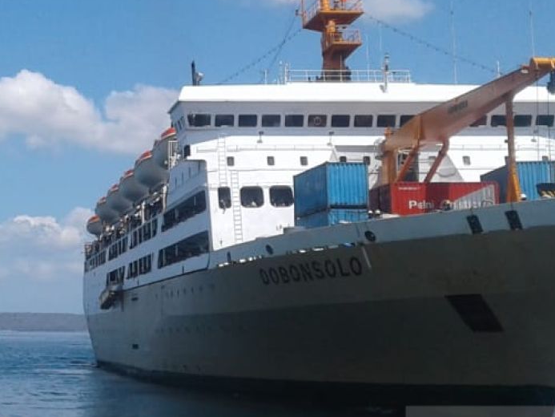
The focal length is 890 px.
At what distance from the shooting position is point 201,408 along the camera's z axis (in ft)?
78.1

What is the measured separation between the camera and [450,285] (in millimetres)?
17697

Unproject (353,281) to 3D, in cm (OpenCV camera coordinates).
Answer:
(160, 155, 1910)

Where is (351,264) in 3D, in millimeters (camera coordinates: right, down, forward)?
(1553, 1165, 18920)

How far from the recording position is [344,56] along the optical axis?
31.8 metres

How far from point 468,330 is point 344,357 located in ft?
11.2

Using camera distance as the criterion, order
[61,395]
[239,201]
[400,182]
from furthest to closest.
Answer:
[61,395], [239,201], [400,182]

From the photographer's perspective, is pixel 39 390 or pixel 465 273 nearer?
pixel 465 273

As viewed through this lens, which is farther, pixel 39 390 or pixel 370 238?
pixel 39 390

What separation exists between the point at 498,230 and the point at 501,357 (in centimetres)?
284

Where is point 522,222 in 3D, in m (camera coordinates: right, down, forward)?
(4.45, 0.25, 16.64)

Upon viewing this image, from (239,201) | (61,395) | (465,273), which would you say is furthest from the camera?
(61,395)

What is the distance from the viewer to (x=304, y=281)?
20189 millimetres

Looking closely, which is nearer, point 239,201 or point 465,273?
point 465,273

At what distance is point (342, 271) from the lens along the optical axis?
19194mm

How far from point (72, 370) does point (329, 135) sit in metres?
28.4

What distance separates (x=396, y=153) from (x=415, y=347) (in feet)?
19.7

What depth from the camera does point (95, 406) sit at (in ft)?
88.6

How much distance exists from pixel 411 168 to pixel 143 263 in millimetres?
14202

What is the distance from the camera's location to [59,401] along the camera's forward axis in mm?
29193

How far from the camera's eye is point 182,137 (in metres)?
27.2

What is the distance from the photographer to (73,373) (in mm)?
45519

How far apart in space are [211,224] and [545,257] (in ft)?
34.1
